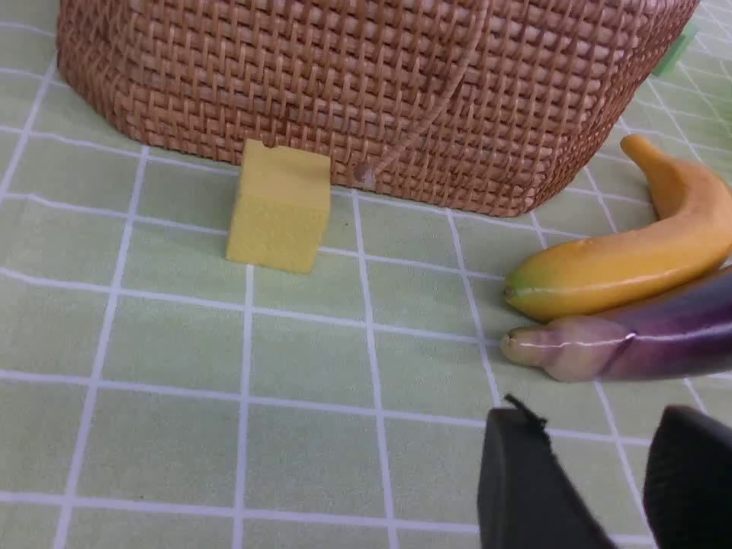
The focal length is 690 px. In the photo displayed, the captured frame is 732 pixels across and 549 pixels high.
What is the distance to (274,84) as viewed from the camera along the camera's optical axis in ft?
0.888

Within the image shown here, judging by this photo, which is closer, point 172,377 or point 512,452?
point 512,452

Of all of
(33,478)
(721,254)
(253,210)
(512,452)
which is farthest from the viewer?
(721,254)

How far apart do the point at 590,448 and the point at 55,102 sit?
0.260 metres

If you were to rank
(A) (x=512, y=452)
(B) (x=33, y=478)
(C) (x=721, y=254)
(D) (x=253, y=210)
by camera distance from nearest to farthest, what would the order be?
(A) (x=512, y=452), (B) (x=33, y=478), (D) (x=253, y=210), (C) (x=721, y=254)

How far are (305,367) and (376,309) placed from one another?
4.6cm

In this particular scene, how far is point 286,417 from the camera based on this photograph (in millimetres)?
225

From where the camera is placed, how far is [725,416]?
0.304 m

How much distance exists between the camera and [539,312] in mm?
280

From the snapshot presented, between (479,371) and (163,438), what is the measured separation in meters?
0.126

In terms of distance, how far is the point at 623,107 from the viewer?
1.060 ft

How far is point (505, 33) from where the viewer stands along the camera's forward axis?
0.866 feet

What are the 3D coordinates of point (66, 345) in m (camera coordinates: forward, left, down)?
(0.214, 0.095, 0.023)

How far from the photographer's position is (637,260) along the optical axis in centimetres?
29.9

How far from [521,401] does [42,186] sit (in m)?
0.200

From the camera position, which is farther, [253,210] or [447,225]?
[447,225]

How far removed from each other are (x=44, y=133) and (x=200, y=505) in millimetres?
170

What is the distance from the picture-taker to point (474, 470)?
0.779 feet

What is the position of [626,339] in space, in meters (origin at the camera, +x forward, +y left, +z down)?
(0.263, -0.096, 0.024)

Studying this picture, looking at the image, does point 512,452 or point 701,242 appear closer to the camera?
point 512,452

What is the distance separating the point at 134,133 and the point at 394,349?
141mm

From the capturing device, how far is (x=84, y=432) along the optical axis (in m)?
0.196

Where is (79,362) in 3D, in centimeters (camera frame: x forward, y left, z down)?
(21.1, 8.9, 2.8)
